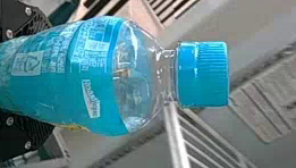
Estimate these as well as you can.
Q1. How much farther away does the surface at (209, 165) sit than the bottle located at (91, 77)?
A1. 0.187 m.

Q2. How much farther away does the surface at (20, 25) sit than the surface at (43, 115)?
A2. 0.030 m.

Q3. How much farther away does the surface at (280, 45) sit than the surface at (47, 34)?
A3. 0.147 m.

Q4. How much farther away does the surface at (148, 158) sit than the surface at (271, 41)?
A4. 0.115 m.

Q5. What is the distance between the surface at (280, 45) and the bottle located at (91, 77), measured point to point?
A5. 0.235 m.

